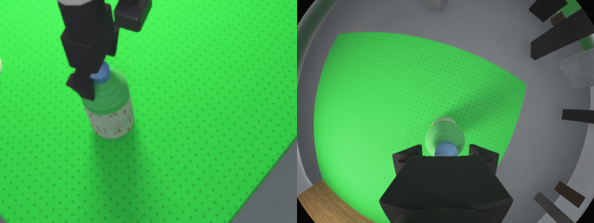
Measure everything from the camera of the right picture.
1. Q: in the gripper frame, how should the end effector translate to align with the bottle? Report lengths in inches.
left by 0.0 inches, then up by 0.8 inches
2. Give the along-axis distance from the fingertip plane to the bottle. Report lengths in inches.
0.4 inches
